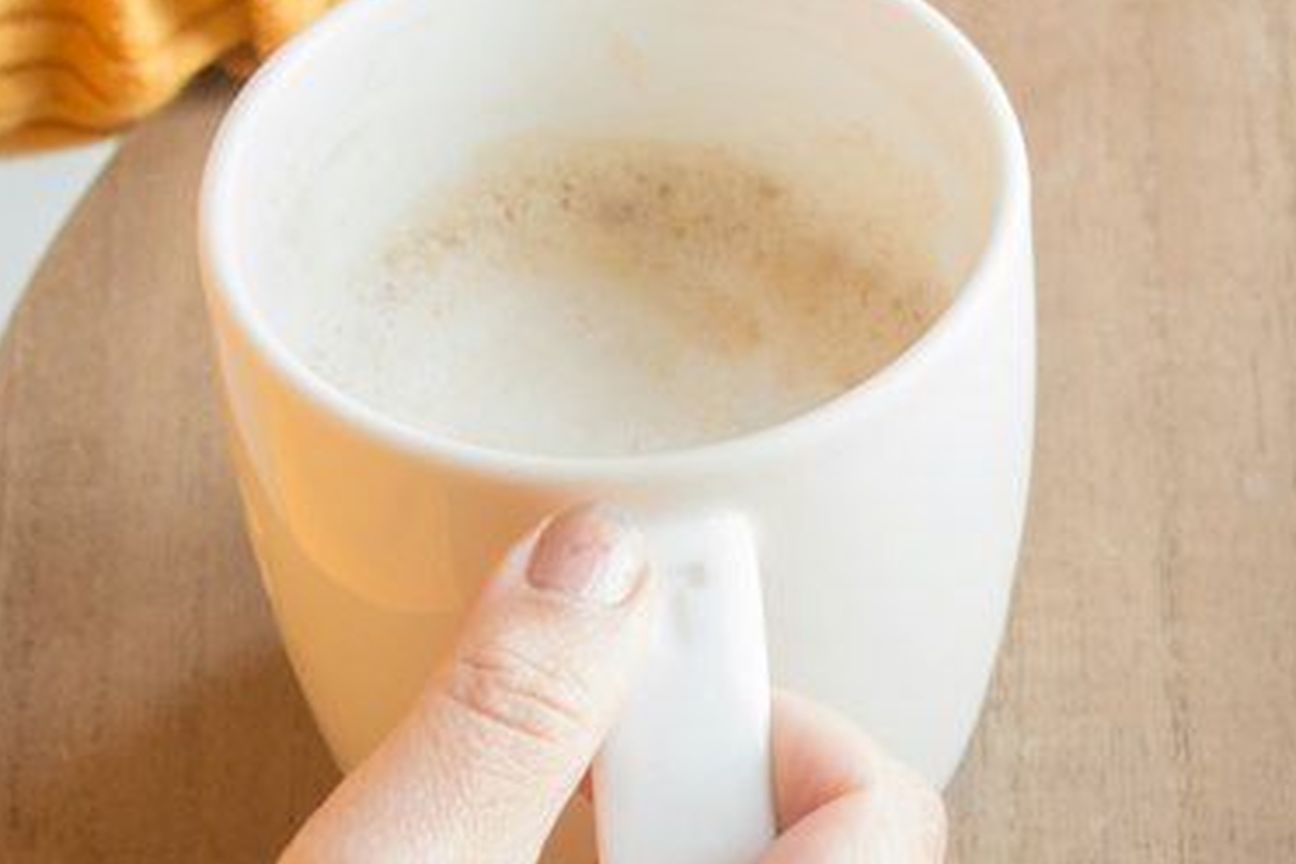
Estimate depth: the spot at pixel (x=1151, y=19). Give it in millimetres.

About 764 millimetres

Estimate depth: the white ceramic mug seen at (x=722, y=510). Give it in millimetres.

About 595 millimetres

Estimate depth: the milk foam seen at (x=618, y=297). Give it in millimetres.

About 668 millimetres

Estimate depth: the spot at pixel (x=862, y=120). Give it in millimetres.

About 654 millimetres

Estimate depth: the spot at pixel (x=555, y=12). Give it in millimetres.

About 663 millimetres

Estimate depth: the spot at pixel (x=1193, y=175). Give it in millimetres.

About 741 millimetres

